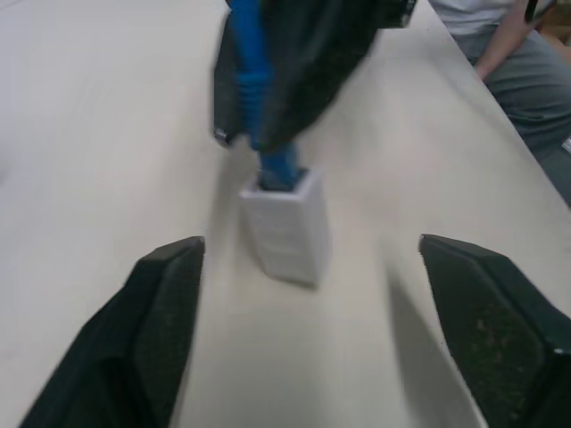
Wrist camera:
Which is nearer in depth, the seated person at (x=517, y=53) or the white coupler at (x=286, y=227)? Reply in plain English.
Between the white coupler at (x=286, y=227) and the seated person at (x=517, y=53), the nearer to the camera turns out to be the white coupler.
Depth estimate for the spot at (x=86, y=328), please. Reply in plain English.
From where the picture was taken, the spot at (x=86, y=328) is about 6.2 centimetres away.
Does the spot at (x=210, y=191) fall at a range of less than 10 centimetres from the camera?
no
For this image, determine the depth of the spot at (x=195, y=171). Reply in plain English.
Measured from the camera, the spot at (x=195, y=171) is 16.3 centimetres away.
